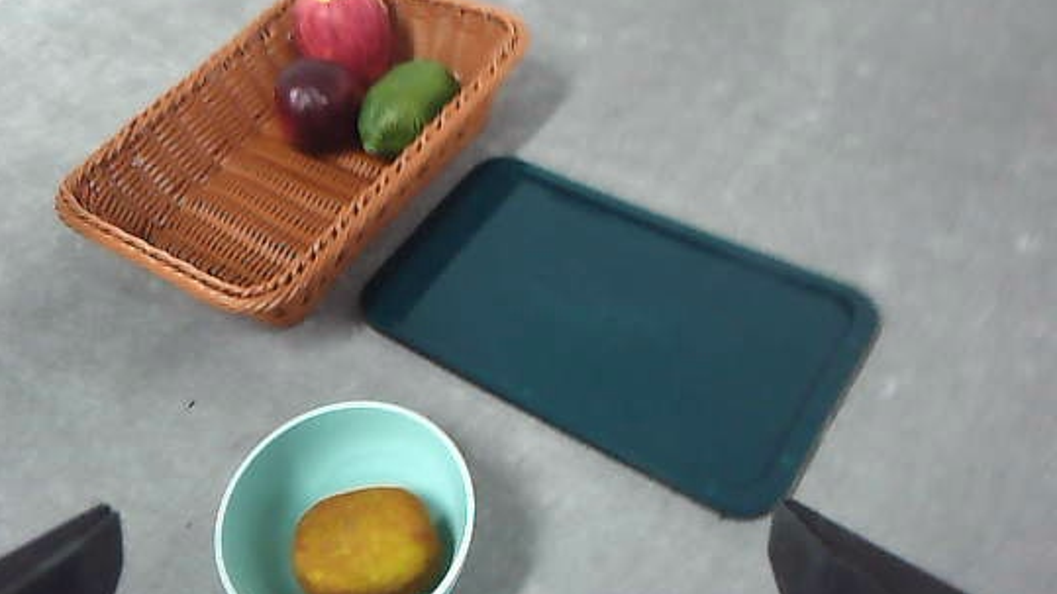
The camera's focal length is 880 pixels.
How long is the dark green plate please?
10.5 inches or so.
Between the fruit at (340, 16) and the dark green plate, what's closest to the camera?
The dark green plate is closer to the camera.
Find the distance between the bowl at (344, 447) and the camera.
Around 18.0 inches.
